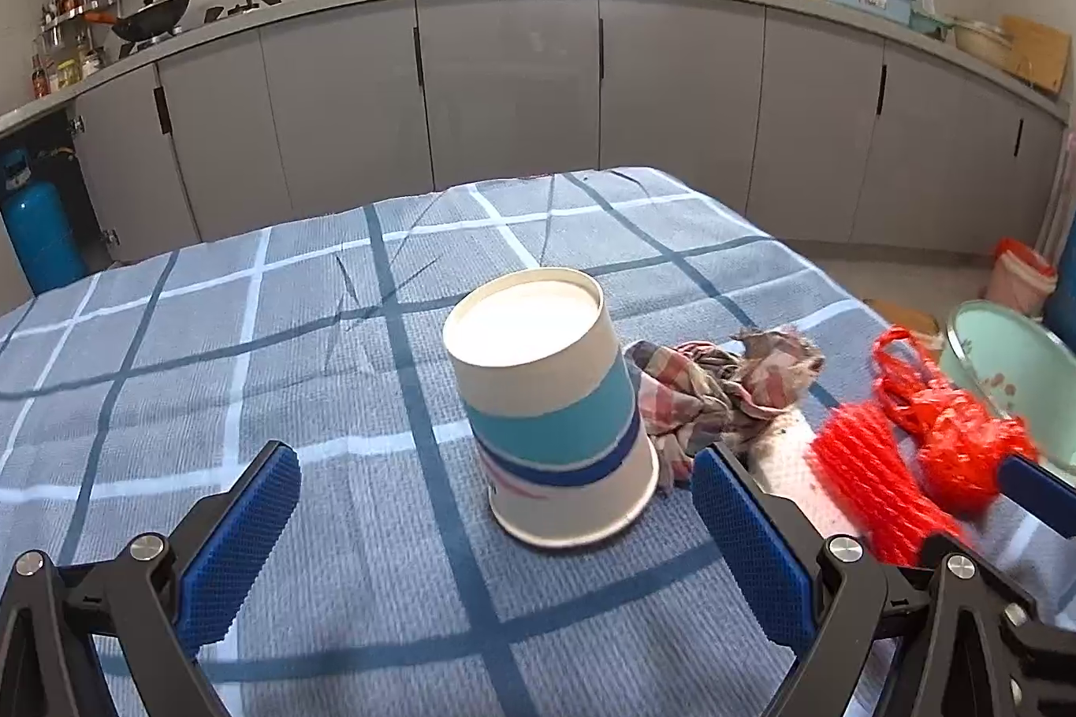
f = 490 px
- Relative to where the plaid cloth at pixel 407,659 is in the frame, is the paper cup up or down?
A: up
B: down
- A
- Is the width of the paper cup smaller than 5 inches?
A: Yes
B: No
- A
